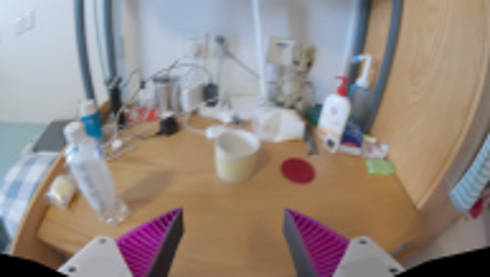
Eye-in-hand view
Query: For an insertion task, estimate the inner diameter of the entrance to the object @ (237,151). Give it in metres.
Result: 0.082
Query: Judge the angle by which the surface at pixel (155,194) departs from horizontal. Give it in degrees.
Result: 0
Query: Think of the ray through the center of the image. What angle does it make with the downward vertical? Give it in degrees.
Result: 54
